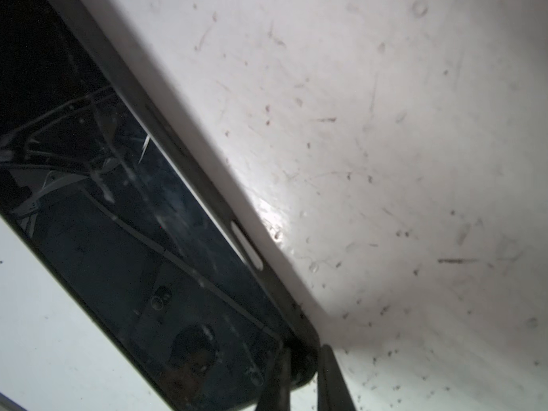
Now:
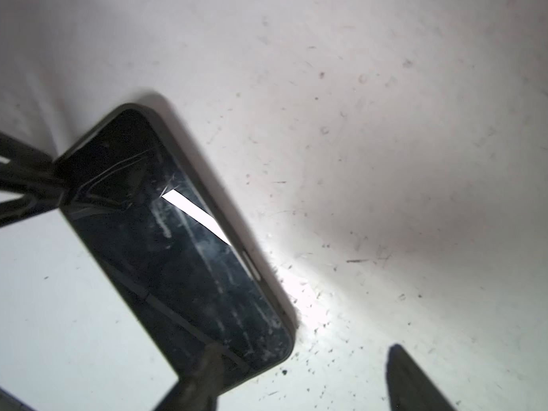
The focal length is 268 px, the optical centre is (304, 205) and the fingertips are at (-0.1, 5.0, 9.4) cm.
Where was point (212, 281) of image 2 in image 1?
[187, 271]
